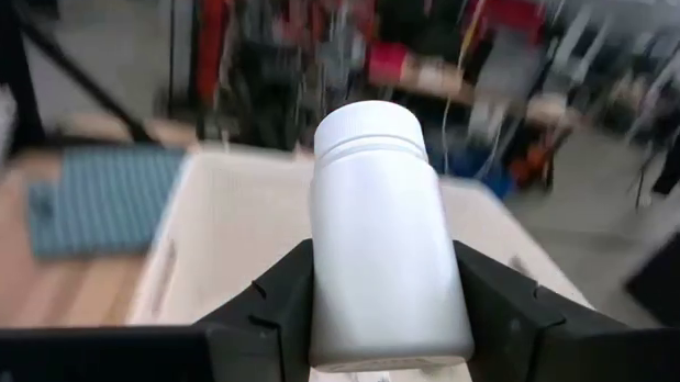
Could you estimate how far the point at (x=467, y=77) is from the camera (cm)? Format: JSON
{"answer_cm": 234.3}
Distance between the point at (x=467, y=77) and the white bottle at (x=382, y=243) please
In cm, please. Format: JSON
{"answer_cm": 252.9}
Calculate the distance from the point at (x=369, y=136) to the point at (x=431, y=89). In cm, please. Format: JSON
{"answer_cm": 226.4}
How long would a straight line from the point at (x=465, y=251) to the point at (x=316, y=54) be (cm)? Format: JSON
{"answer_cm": 206.9}
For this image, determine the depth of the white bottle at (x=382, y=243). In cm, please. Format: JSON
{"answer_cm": 8.4}
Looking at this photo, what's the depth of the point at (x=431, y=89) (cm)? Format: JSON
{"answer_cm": 220.4}
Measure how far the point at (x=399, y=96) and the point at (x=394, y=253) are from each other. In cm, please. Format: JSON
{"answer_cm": 267.6}
